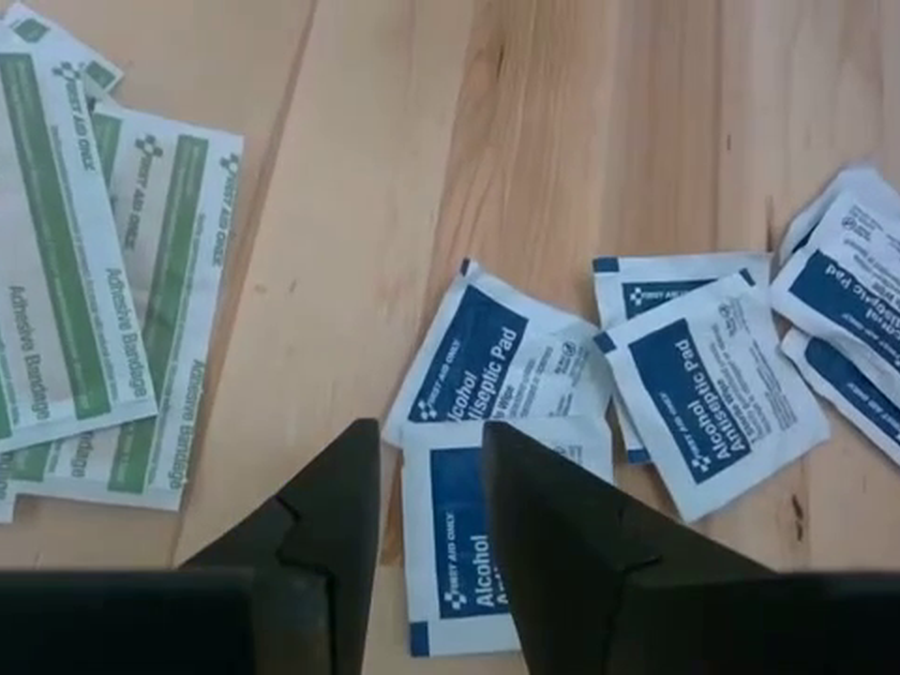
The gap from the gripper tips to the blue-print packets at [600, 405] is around 0.060 metres.
